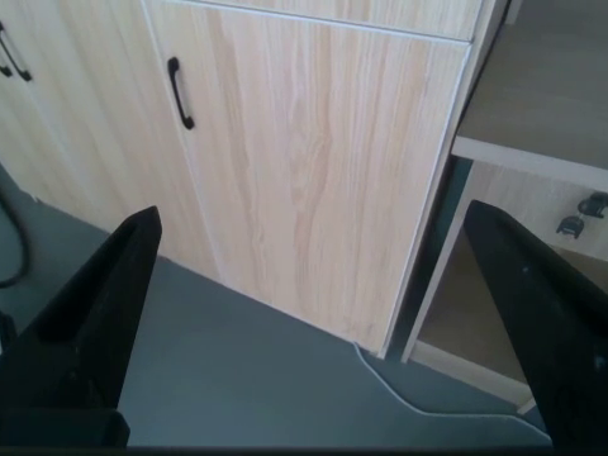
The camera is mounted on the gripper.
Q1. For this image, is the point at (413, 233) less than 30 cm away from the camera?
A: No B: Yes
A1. A

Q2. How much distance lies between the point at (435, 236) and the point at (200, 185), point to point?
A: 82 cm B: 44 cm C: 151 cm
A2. B

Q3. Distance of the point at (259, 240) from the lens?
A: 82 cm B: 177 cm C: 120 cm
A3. A

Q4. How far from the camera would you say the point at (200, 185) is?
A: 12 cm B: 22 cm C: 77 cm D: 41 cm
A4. C

